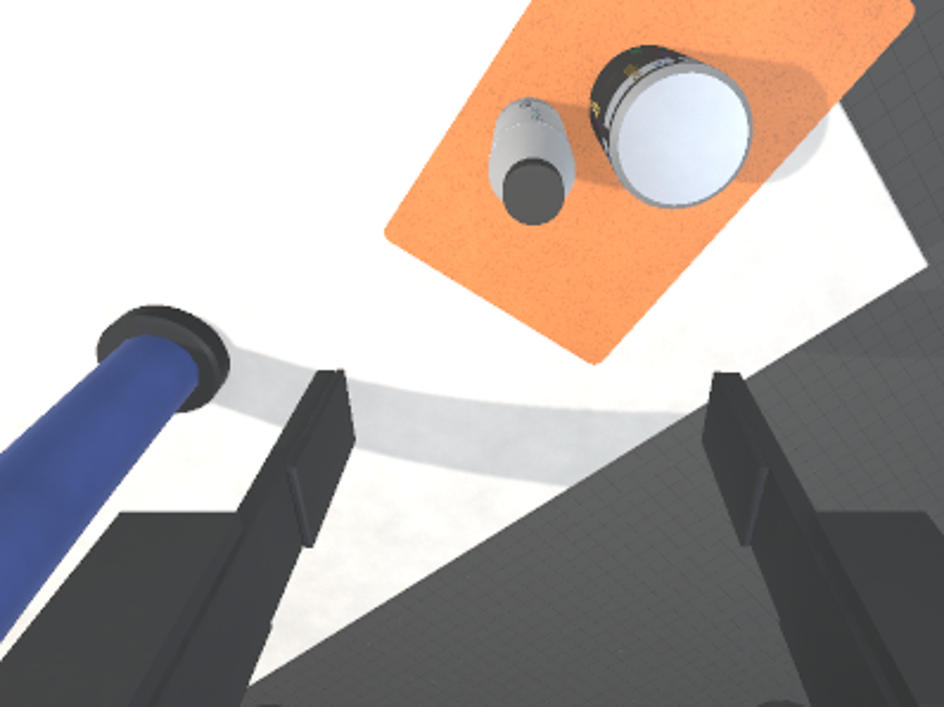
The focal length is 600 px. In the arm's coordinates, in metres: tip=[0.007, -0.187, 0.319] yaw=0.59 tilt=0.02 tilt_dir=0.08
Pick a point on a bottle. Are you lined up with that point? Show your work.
Bottle: at (532, 148)
Going straight down, the gripper lands at: (522, 96)
Error right in the image: about 0.005 m
Error up in the image: about -0.007 m
Image right, in the arm's axes = (cos(yaw), sin(yaw)) = (cos(0.59), sin(0.59)) = (0.831, 0.556)
Image up, in the arm's axes = (-sin(yaw), cos(yaw)) = (-0.556, 0.831)
Move = error right * image right + error up * image up = 0.005 * (0.831, 0.556) + (-0.007) * (-0.556, 0.831) = (0.008, -0.003) m
Target = tip + move = (0.007, -0.187) + (0.008, -0.003) = (0.015, -0.190) m
Length of the move = sqrt(0.008^2 + (-0.003)^2) = 0.009 m
Lined up (within 0.02 m)? 0.009 < 0.02, so yes
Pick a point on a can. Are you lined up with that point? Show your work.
Can: at (670, 126)
Going straight down, the gripper lands at: (522, 96)
Error right in the image: about 0.074 m
Error up in the image: about 0.004 m
Image right, in the arm's axes = (cos(yaw), sin(yaw)) = (cos(0.59), sin(0.59)) = (0.831, 0.556)
Image up, in the arm's axes = (-sin(yaw), cos(yaw)) = (-0.556, 0.831)
Move = error right * image right + error up * image up = 0.074 * (0.831, 0.556) + 0.004 * (-0.556, 0.831) = (0.059, 0.044) m
Target = tip + move = (0.007, -0.187) + (0.059, 0.044) = (0.066, -0.143) m
Length of the move = sqrt(0.059^2 + 0.044^2) = 0.074 m
Lined up (within 0.02 m)? 0.074 >= 0.02, so no
